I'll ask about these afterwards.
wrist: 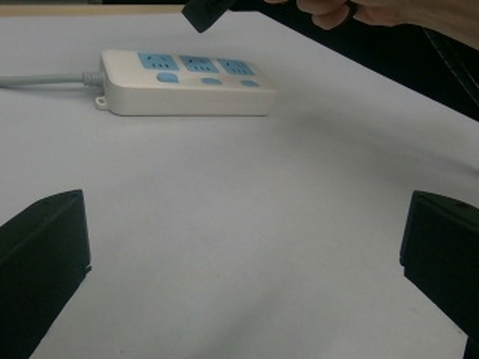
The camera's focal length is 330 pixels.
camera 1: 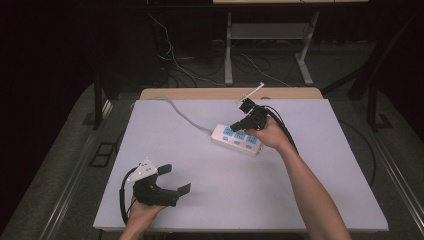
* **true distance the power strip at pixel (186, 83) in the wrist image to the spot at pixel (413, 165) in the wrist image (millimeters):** 253
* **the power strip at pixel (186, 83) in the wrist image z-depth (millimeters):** 286
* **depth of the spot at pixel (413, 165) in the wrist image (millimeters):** 359
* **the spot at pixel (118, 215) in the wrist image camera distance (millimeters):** 196
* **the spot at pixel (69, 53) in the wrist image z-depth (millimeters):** 323
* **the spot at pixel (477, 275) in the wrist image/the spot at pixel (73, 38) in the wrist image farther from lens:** spot at pixel (73, 38) in the wrist image
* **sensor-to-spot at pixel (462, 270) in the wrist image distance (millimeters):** 75
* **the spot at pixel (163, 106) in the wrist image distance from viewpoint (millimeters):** 279
